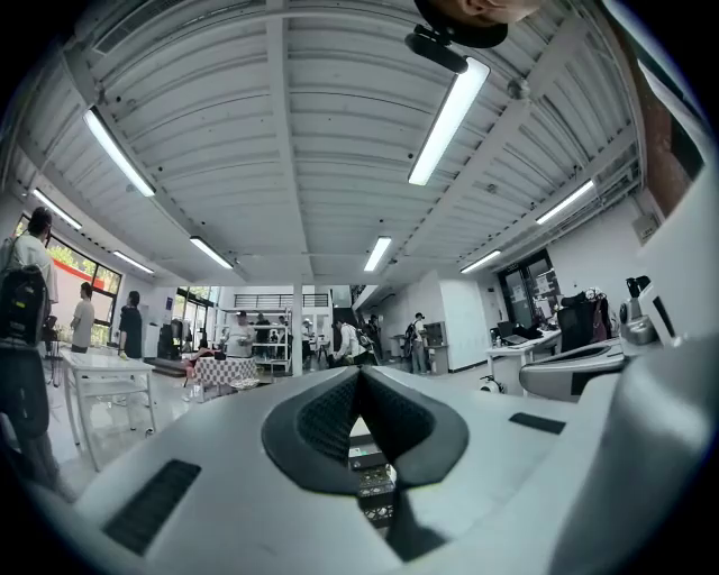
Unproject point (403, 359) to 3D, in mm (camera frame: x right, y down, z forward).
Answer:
(1418, 2321, 4966)

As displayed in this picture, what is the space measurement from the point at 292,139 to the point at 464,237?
355.5 centimetres

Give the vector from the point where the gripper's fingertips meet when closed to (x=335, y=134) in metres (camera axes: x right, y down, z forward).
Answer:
(-0.239, -1.569, 1.232)

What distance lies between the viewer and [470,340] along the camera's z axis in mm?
3972

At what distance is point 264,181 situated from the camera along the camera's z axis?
5.815 feet

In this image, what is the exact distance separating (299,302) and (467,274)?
16.188ft

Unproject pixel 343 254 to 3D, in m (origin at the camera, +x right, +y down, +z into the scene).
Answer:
(-0.322, -0.665, 3.485)

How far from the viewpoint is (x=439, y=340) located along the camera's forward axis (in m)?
4.111

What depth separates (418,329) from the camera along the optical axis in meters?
4.662

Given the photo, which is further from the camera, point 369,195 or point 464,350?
point 464,350

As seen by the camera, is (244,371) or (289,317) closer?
(244,371)

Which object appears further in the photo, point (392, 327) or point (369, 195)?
point (392, 327)

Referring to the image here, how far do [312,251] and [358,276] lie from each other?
1.815m

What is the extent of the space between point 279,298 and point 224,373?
4.034 metres

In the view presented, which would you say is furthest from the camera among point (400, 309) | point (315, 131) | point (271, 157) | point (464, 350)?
point (400, 309)

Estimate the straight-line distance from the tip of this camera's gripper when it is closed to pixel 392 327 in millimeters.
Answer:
6624

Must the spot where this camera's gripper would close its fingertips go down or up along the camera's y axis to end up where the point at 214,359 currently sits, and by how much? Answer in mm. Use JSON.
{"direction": "down", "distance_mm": 1160}

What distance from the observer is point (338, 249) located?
3547 millimetres

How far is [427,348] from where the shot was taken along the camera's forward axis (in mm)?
4339

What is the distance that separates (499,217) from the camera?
254.7 centimetres

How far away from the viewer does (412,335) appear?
472.8 cm

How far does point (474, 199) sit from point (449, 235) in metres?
1.034

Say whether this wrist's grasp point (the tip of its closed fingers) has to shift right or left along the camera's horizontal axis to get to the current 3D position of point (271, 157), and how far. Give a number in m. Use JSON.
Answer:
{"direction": "left", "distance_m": 0.975}

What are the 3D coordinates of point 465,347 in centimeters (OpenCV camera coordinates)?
(282.7, 162.9, 389.9)

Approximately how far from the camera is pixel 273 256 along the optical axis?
3.435m

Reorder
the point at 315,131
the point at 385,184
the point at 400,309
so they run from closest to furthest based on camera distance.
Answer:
the point at 315,131 → the point at 385,184 → the point at 400,309

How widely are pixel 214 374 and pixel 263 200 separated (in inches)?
112.80
